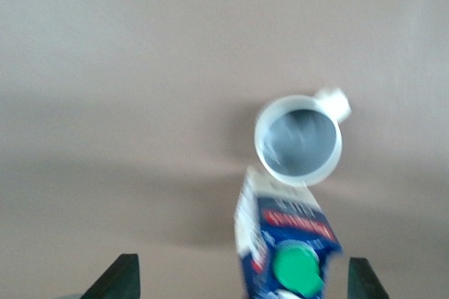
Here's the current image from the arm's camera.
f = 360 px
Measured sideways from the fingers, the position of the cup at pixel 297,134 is 1.8 inches to the right.
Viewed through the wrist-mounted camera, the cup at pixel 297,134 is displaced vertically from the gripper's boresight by 1.9 inches up.
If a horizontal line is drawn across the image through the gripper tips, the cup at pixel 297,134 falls above it.
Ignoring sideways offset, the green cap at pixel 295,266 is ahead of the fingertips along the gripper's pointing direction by 3.2 inches.
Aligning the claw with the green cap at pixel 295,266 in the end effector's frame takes 1.2 inches to the right and 1.3 inches down.
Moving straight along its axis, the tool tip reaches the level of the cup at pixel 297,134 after 10.8 inches.
